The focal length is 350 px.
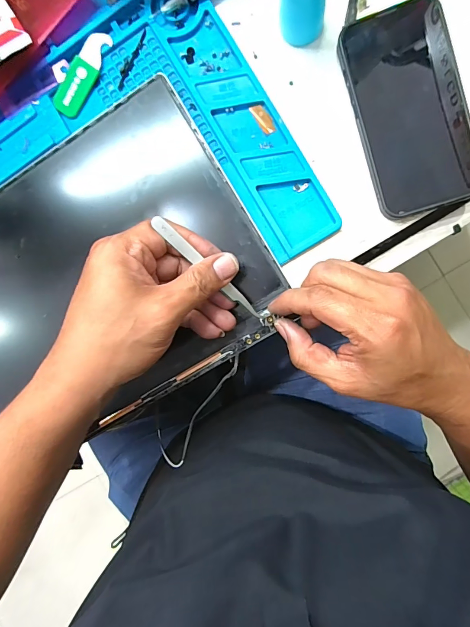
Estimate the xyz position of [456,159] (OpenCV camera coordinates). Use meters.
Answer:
(0.164, -0.114, 0.257)

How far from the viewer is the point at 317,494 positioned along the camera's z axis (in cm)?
24.3

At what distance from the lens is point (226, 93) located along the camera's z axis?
0.28m

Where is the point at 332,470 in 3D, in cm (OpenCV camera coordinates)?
(7.3, 11.7, 25.9)

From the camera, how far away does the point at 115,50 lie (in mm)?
288

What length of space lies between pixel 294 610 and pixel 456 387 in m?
0.17

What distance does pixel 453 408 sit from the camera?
0.24m

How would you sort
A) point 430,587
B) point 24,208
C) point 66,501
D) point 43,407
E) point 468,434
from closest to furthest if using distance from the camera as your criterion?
point 430,587 → point 43,407 → point 468,434 → point 24,208 → point 66,501

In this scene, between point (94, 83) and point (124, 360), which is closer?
point (124, 360)

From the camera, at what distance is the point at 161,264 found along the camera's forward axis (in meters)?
0.26

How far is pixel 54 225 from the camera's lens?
2.688 ft

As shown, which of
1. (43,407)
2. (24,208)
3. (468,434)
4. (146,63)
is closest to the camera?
(43,407)

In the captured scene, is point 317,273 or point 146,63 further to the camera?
point 146,63

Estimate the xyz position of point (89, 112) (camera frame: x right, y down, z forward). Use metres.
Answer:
(-0.124, -0.171, 0.294)

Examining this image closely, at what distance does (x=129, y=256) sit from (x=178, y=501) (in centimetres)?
18.9

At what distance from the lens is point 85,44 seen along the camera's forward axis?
0.929 ft

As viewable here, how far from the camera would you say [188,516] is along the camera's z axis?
0.836ft

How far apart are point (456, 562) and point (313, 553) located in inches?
2.99

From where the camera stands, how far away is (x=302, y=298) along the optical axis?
23.8 cm

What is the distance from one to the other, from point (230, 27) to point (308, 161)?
0.12m

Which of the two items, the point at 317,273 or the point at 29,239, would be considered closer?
the point at 317,273

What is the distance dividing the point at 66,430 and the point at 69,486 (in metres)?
1.10

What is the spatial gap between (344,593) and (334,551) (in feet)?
0.08
